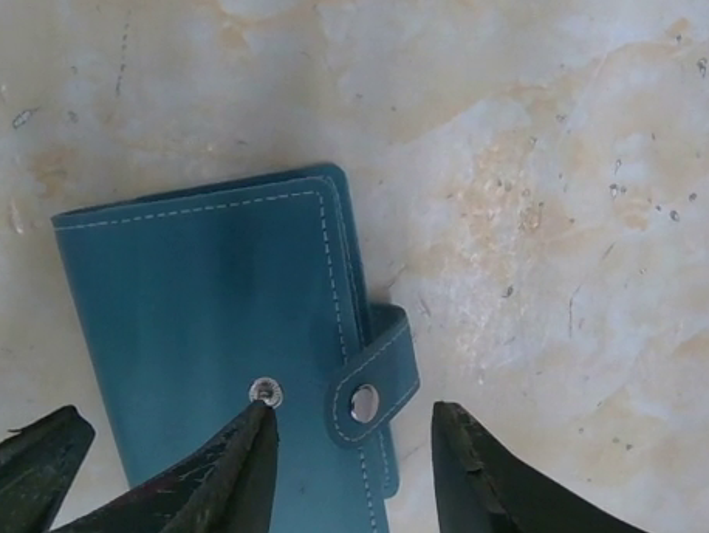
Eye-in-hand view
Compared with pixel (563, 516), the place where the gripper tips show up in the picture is higher.
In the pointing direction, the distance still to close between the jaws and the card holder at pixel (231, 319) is 30 mm.
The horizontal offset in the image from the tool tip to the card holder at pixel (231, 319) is 33 mm to the left.
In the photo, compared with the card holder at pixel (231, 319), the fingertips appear lower.
